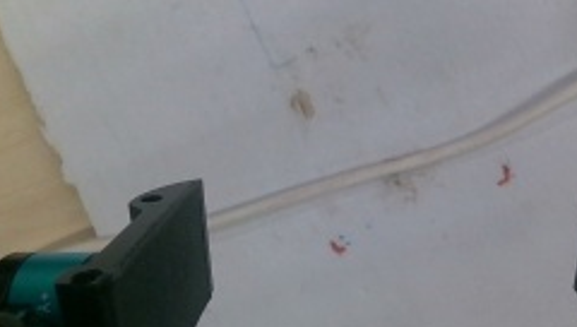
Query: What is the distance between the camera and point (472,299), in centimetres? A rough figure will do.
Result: 27 cm or so.
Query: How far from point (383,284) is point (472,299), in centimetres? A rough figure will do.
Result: The distance is about 5 cm.
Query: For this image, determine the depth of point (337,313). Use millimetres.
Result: Around 288 mm.
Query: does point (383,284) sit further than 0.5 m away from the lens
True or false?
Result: False.
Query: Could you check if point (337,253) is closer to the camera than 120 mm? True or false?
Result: False.
